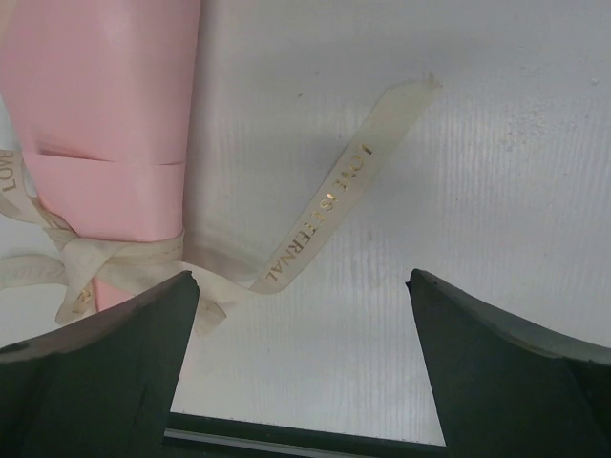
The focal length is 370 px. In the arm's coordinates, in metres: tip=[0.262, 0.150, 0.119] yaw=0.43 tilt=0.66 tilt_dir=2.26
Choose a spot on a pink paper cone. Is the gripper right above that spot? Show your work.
Pink paper cone: at (96, 72)
Spot straight below the gripper: (336, 222)
Offset right in the picture ≈ -0.127 m
Offset up in the picture ≈ 0.091 m
Picture right, in the arm's axes = (cos(yaw), sin(yaw)) = (cos(0.43), sin(0.43)) = (0.909, 0.417)
Picture up, in the arm's axes = (-sin(yaw), cos(yaw)) = (-0.417, 0.909)
Move = offset right × picture right + offset up × picture up = -0.127 × (0.909, 0.417) + 0.091 × (-0.417, 0.909) = (-0.153, 0.030) m
Goal = tip + move = (0.262, 0.150) + (-0.153, 0.030) = (0.109, 0.180) m
Length of the move = √((-0.153)² + 0.030²) = 0.156 m
Lined up (within 0.02 m)? 0.156 ≥ 0.02, so no
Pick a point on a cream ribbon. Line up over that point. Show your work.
Cream ribbon: at (130, 266)
Spot straight below the gripper: (336, 222)
Offset right in the picture ≈ -0.121 m
Offset up in the picture ≈ -0.022 m
Picture right, in the arm's axes = (cos(yaw), sin(yaw)) = (cos(0.43), sin(0.43)) = (0.909, 0.417)
Picture up, in the arm's axes = (-sin(yaw), cos(yaw)) = (-0.417, 0.909)
Move = offset right × picture right + offset up × picture up = -0.121 × (0.909, 0.417) + (-0.022) × (-0.417, 0.909) = (-0.101, -0.070) m
Goal = tip + move = (0.262, 0.150) + (-0.101, -0.070) = (0.161, 0.080) m
Length of the move = √((-0.101)² + (-0.070)²) = 0.123 m
Lined up to begin with (within 0.02 m)? 0.123 ≥ 0.02, so no
